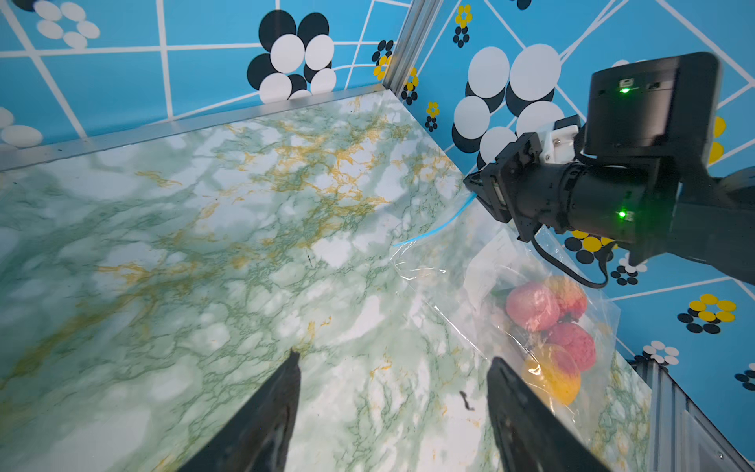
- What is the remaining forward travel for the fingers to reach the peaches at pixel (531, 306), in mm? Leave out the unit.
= 220
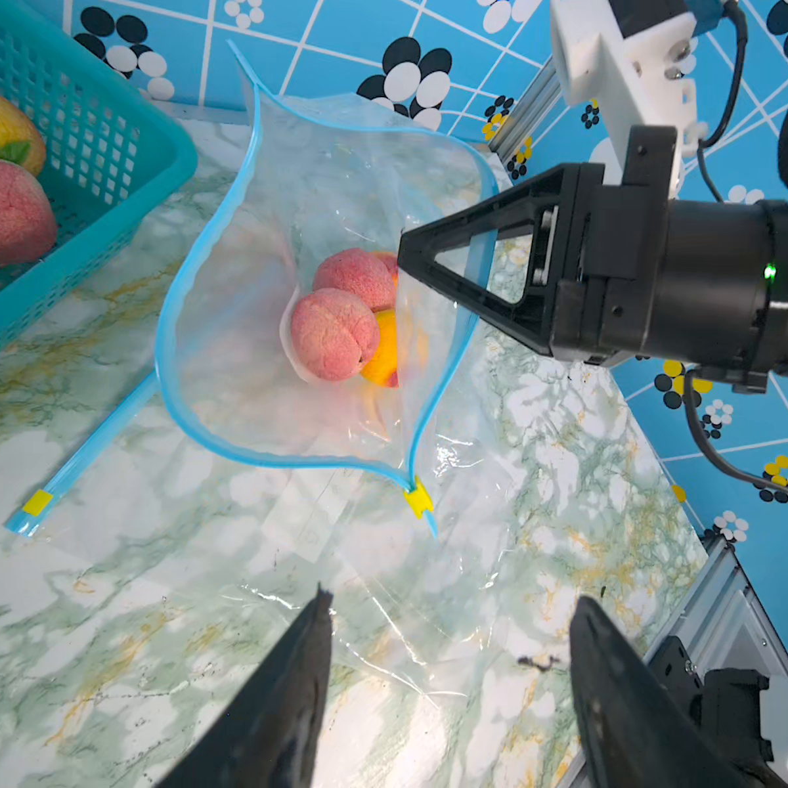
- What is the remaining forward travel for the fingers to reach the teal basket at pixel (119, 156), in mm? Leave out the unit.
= 319
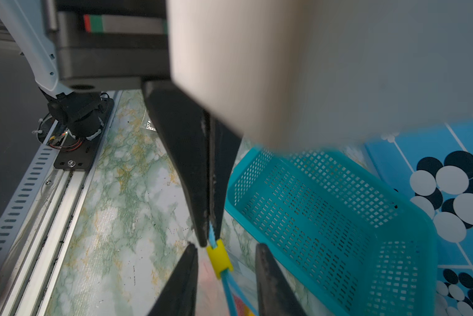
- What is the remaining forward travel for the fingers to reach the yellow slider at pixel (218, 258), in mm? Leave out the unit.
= 7
